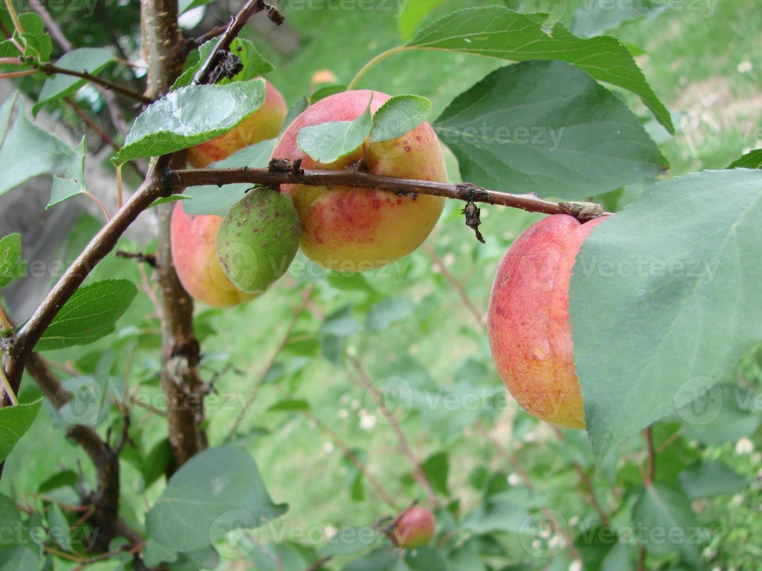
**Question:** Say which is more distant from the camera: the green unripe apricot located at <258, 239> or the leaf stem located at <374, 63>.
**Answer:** The leaf stem.

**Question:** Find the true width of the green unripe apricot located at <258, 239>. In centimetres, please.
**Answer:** 2.1 centimeters.

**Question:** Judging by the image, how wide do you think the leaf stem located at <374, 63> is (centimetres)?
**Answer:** 0.2 centimeters.

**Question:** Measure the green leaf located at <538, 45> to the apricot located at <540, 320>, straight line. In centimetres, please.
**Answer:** 7.8 centimeters.

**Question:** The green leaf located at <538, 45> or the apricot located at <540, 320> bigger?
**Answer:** The green leaf.

